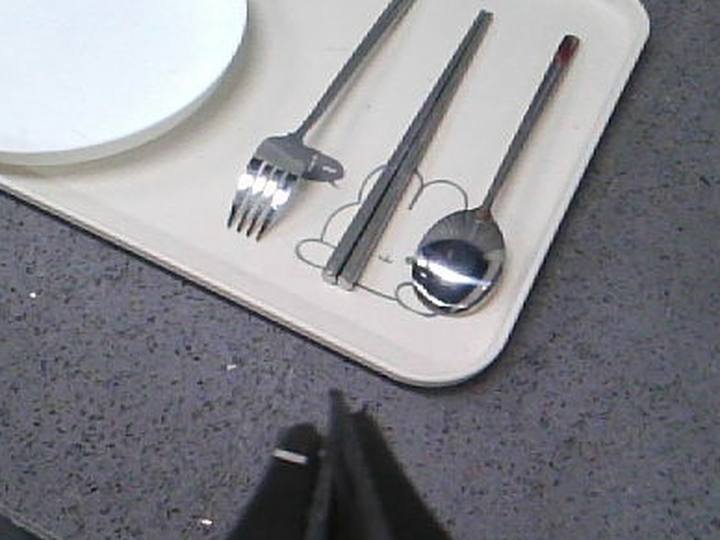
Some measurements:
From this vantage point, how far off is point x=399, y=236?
roughly 40.0 centimetres
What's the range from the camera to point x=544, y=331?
roughly 38.1 centimetres
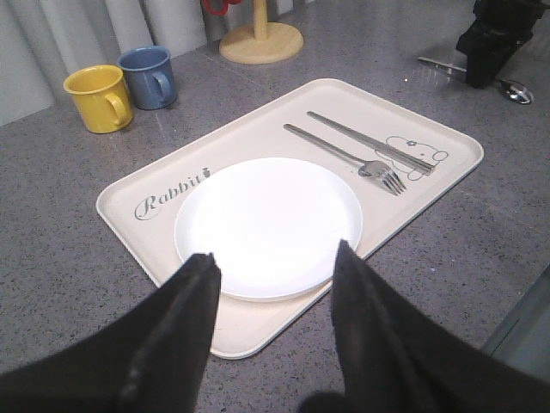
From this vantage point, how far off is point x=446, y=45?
roughly 70.0 centimetres
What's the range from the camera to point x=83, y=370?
roughly 6.5 centimetres
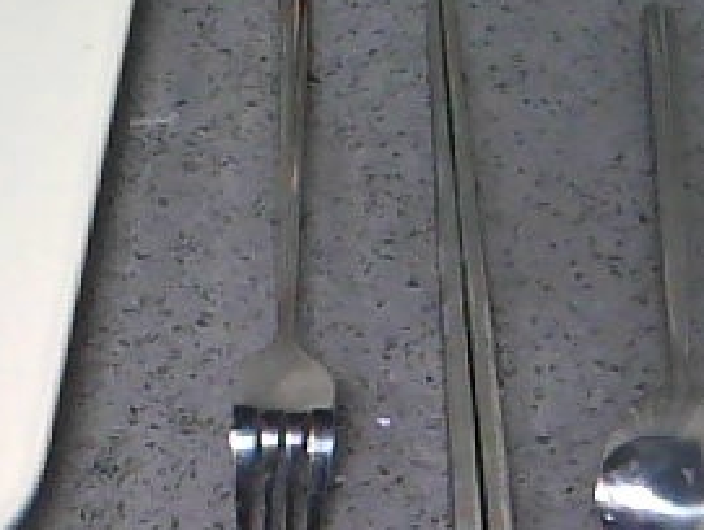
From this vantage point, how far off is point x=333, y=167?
roughly 34.8 centimetres
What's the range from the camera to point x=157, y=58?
roughly 36.4 centimetres
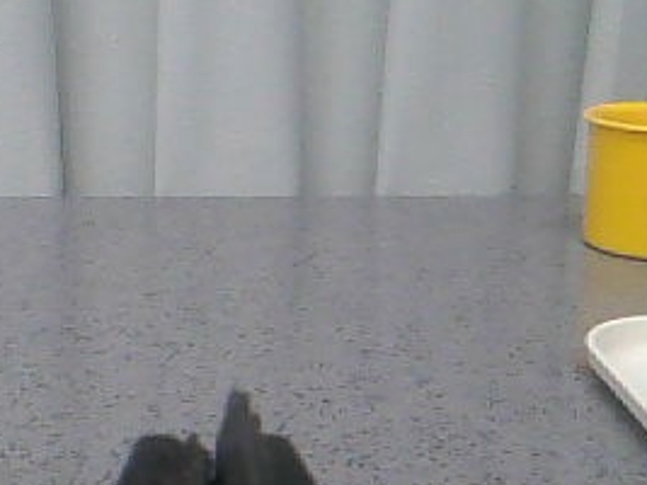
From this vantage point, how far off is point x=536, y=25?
roughly 72.4 centimetres
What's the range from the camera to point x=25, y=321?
roughly 49.6 centimetres
